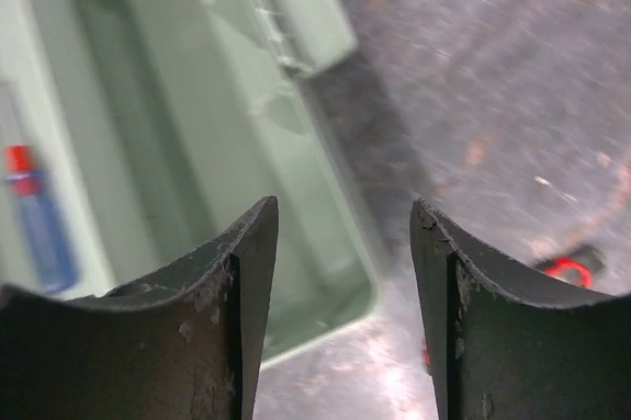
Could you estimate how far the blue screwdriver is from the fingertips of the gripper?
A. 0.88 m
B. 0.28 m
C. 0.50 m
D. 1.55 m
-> B.
